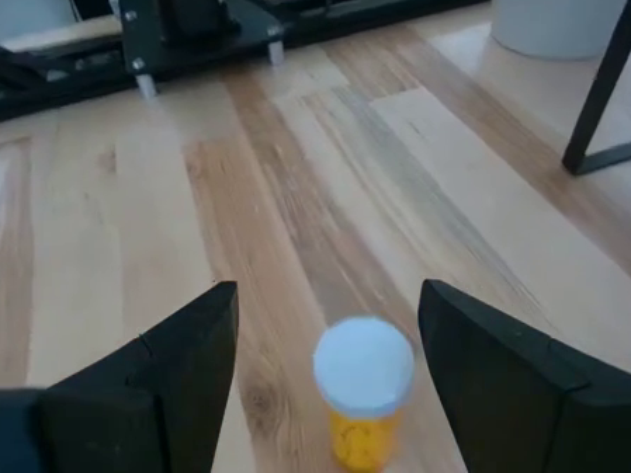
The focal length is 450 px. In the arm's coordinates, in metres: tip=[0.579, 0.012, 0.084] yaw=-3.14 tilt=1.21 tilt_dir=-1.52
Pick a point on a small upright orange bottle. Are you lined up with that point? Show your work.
Small upright orange bottle: pixel (363, 392)
Spot straight below the gripper: (336, 347)
Offset right in the picture ≈ 0.006 m
Offset up in the picture ≈ -0.012 m
Picture right, in the arm's axes = (cos(yaw), sin(yaw)) = (cos(-3.14), sin(-3.14)) = (-1.000, -0.002)
Picture up, in the arm's axes = (-sin(yaw), cos(yaw)) = (0.002, -1.000)
Move = offset right × picture right + offset up × picture up = 0.006 × (-1.000, -0.002) + (-0.012) × (0.002, -1.000) = (-0.006, 0.012) m
Target = tip + move = (0.579, 0.012) + (-0.006, 0.012) = (0.573, 0.024) m
Distance to move = √((-0.006)² + 0.012²) = 0.013 m
Lined up (within 0.02 m)? 0.013 < 0.02, so yes
